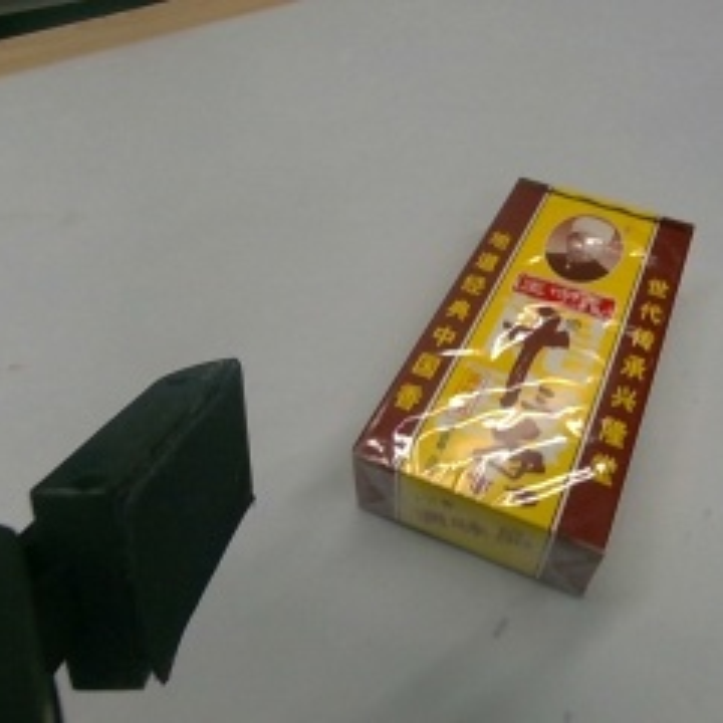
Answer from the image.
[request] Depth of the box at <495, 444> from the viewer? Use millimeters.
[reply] The depth is 148mm.
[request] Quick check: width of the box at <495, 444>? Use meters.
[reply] 0.058m
